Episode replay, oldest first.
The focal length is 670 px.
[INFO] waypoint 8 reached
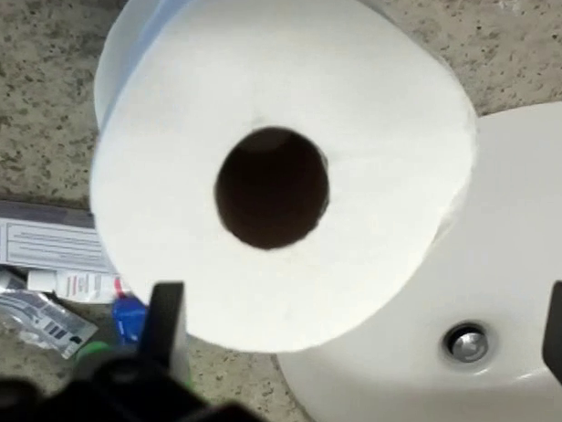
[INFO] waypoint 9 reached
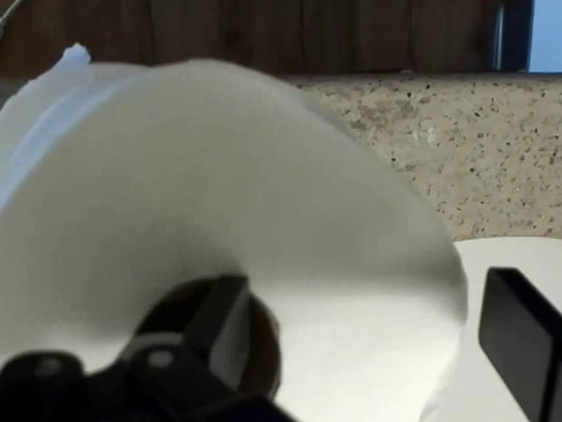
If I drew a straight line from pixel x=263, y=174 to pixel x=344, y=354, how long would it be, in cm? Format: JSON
{"answer_cm": 5.0}
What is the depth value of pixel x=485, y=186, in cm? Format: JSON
{"answer_cm": 41.8}
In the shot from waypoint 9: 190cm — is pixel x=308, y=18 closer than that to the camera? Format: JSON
{"answer": true}
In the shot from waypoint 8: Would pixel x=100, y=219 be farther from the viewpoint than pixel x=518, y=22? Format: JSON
{"answer": false}
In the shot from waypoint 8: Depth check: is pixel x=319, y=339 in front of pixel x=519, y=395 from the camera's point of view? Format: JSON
{"answer": true}
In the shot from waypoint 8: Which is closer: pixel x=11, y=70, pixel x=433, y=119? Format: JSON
{"answer": "pixel x=433, y=119"}
